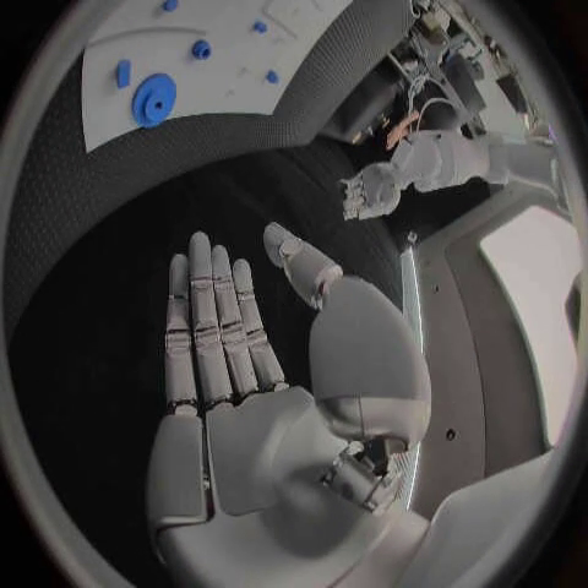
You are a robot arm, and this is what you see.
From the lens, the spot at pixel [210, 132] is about 0.246 metres away.
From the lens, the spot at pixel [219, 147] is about 0.304 metres away.
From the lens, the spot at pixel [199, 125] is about 0.211 metres away.
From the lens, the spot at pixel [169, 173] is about 0.238 metres away.
